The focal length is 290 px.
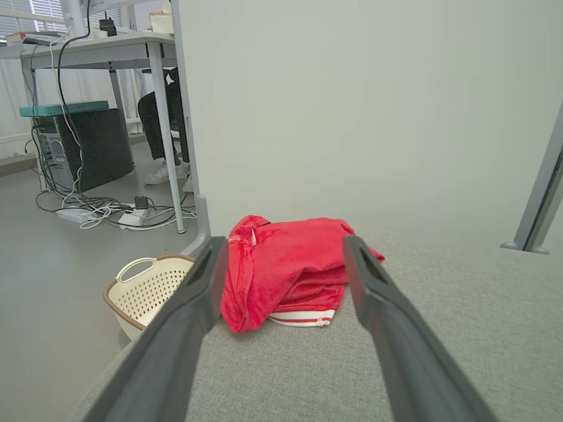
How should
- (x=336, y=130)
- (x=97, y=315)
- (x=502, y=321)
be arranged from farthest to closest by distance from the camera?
1. (x=97, y=315)
2. (x=336, y=130)
3. (x=502, y=321)

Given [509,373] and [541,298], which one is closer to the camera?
[509,373]

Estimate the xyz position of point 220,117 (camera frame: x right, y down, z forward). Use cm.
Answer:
(-19.1, -29.4, 93.0)

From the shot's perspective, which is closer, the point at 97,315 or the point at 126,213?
the point at 97,315

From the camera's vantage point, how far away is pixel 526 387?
8.59 inches

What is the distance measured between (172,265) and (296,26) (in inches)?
29.23

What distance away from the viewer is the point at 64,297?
0.977m

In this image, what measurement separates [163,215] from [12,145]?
75.44 inches

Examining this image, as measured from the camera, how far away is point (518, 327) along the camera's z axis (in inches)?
10.89

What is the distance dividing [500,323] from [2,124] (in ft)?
10.881

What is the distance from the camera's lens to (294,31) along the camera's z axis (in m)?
0.756

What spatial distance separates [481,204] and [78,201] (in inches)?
78.33

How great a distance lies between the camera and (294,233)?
383 mm

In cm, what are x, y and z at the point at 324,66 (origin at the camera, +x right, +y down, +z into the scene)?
(11.1, -37.5, 75.8)

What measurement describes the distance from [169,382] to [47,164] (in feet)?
7.522

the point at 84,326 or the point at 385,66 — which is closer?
the point at 385,66

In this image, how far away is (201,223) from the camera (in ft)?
3.598

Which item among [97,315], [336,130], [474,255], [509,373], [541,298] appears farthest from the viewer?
[97,315]

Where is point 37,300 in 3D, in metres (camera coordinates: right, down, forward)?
(-0.829, 0.307, 0.969)

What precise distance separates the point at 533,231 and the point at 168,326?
3.065 feet

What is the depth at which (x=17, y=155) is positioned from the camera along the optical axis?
2471 millimetres

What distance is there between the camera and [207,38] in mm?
851

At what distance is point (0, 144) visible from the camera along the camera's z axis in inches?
92.58
